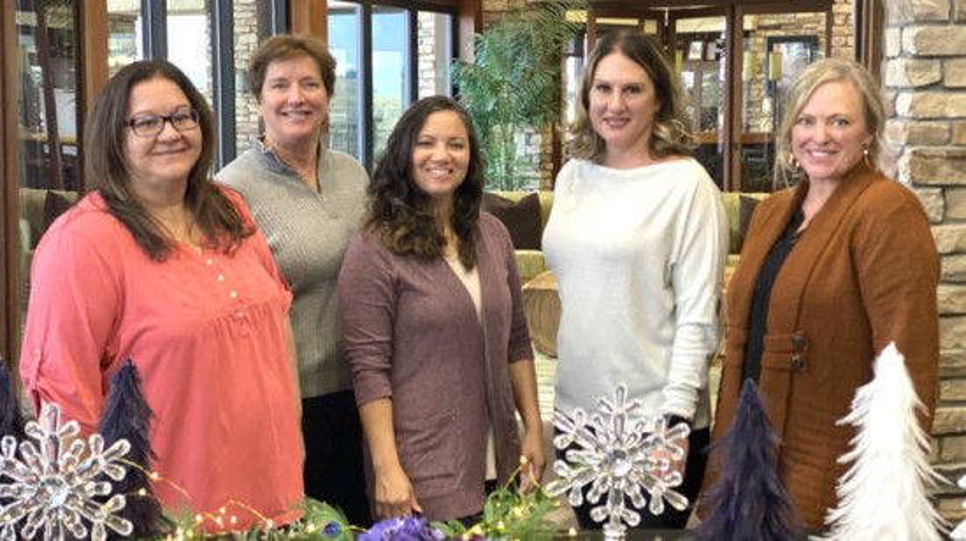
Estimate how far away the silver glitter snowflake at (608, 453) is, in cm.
169.1
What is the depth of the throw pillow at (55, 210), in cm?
525.8
